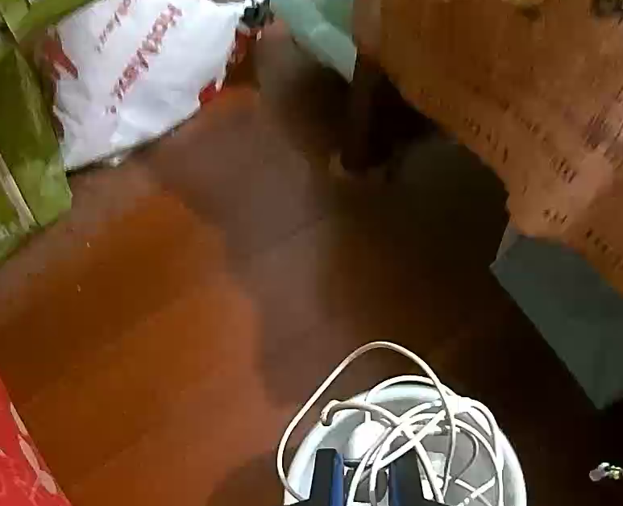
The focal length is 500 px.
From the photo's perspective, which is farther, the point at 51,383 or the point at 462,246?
the point at 462,246

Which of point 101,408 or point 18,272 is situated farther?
point 18,272

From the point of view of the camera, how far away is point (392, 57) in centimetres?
42.7

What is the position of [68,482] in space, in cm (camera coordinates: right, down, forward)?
(-28.6, 24.4, 47.2)

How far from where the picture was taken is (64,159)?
0.65 m

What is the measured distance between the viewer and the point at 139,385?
53.5 centimetres

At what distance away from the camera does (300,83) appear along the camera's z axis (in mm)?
793

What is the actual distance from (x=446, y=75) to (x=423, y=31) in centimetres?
4.3

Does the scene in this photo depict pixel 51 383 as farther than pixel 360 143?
No

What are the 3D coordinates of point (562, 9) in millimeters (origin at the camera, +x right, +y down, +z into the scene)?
(158, -172, 273)

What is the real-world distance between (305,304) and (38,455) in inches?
14.47

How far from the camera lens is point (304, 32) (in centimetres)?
67.1

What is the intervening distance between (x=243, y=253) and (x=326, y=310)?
12.9cm

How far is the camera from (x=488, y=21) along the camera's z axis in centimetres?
32.0

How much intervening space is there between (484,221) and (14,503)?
2.155ft

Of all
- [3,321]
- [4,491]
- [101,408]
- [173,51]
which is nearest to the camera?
[4,491]

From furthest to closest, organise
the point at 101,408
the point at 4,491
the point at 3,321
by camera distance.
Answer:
the point at 3,321 > the point at 101,408 > the point at 4,491

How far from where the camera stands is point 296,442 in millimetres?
511

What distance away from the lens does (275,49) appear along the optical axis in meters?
0.84

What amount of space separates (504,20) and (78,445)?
0.59 meters

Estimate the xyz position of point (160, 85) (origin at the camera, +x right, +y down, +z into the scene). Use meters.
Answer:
(-0.217, -0.246, 0.662)

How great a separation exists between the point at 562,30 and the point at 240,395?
1.544 ft

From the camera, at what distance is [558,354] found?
0.56 metres
